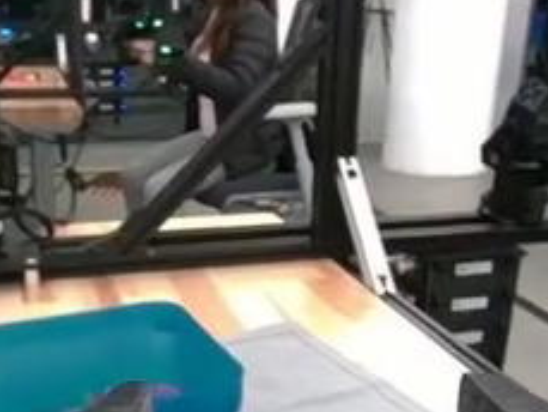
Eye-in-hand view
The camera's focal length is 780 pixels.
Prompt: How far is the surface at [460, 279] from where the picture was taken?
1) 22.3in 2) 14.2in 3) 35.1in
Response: 3) 35.1in

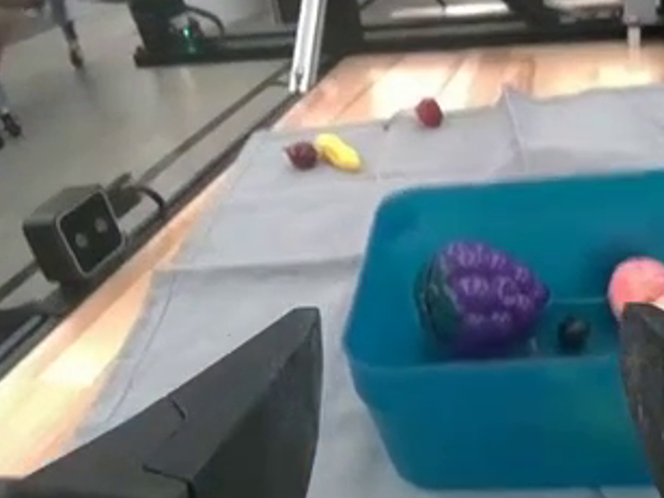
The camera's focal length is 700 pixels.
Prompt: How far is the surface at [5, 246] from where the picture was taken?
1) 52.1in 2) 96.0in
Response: 2) 96.0in

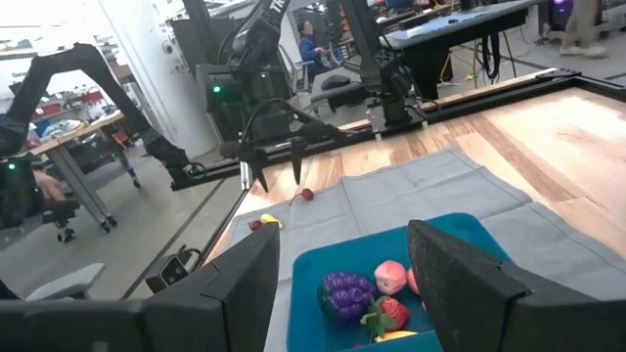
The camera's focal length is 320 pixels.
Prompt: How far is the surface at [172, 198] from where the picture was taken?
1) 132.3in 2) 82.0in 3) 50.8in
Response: 1) 132.3in

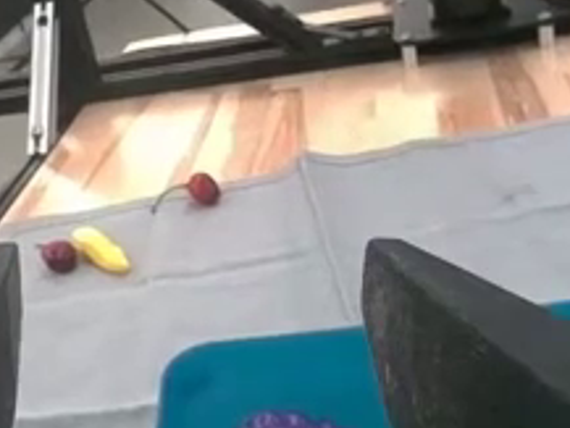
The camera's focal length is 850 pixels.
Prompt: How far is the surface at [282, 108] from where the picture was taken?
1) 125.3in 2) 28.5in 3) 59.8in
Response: 2) 28.5in

